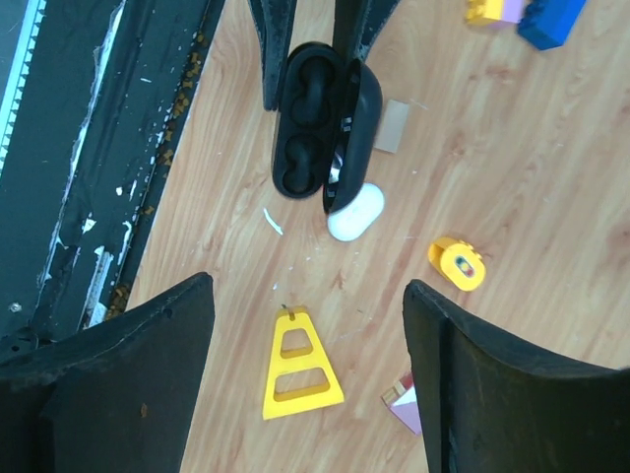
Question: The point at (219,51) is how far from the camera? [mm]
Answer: Around 387mm.

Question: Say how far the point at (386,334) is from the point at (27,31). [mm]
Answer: Around 458mm.

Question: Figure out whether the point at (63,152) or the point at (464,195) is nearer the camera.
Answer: The point at (63,152).

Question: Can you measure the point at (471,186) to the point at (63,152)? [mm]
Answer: Around 413mm.

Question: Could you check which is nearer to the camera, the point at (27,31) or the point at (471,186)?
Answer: The point at (27,31).

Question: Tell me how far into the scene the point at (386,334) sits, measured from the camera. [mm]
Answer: Around 500mm.

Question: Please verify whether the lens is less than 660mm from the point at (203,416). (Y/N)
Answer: Y.

